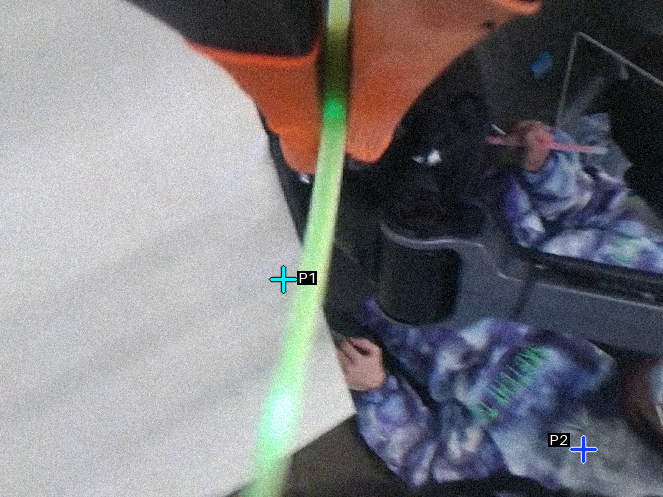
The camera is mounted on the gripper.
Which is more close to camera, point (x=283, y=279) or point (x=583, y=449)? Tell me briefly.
Going with point (x=283, y=279).
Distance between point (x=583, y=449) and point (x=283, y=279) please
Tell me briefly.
About 59.4 cm.
